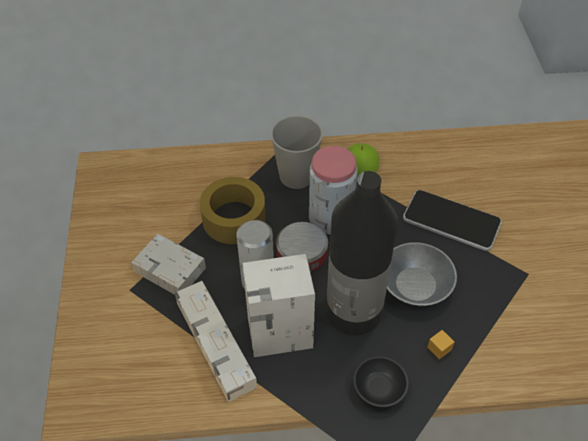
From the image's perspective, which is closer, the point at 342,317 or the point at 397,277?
the point at 342,317

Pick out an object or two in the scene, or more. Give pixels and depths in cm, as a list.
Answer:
- box (168, 264): 116.5 cm
- cup (295, 140): 129.8 cm

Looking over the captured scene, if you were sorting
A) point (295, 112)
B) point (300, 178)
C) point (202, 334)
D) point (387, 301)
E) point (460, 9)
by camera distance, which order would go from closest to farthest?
point (202, 334)
point (387, 301)
point (300, 178)
point (295, 112)
point (460, 9)

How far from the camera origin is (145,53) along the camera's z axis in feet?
8.267

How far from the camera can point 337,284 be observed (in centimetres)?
103.0

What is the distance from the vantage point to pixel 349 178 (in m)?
1.141

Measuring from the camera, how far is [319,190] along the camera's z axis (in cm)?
115.4

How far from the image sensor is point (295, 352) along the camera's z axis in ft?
3.611

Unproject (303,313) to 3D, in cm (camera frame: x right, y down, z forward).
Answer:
(1.4, 13.0, 102.0)

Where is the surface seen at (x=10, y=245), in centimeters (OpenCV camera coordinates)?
(-78.3, 6.8, 201.1)

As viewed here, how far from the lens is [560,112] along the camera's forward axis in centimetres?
233.0

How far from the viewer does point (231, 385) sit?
103.0cm

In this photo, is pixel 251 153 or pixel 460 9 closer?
pixel 251 153

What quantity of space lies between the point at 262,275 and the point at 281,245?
7.20 inches

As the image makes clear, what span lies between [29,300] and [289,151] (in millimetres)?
1024

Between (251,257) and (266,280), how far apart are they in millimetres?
90

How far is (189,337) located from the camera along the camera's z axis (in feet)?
3.667

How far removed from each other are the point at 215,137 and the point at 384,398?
1.375 m
